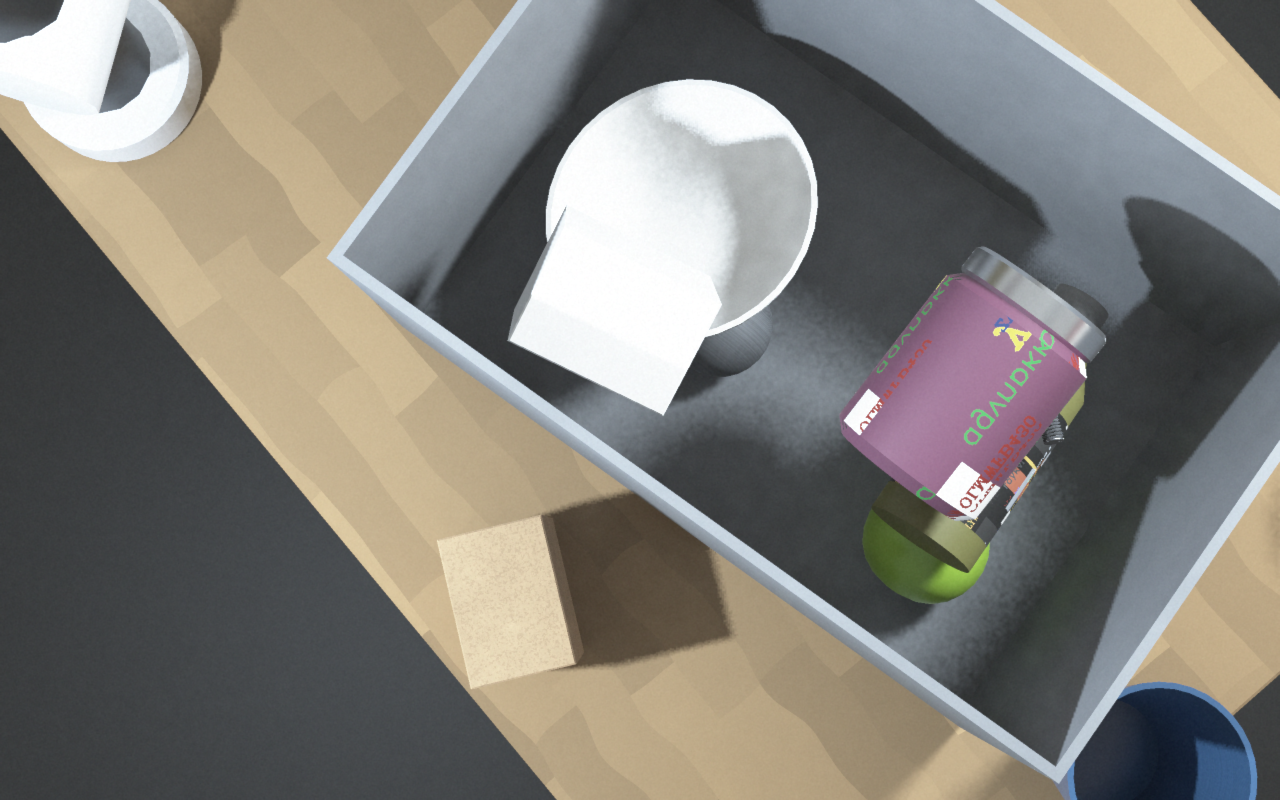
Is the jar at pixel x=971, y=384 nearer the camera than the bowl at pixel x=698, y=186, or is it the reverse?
jar
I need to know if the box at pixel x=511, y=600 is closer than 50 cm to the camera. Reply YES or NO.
NO
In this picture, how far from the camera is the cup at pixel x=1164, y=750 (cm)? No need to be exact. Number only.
89
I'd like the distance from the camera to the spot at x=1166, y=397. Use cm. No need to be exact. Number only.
92
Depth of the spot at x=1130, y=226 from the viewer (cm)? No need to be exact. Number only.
84
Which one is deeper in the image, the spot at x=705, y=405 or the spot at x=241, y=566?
spot at x=241, y=566
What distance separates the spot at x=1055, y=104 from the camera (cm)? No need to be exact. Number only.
76
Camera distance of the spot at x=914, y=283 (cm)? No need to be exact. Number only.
93
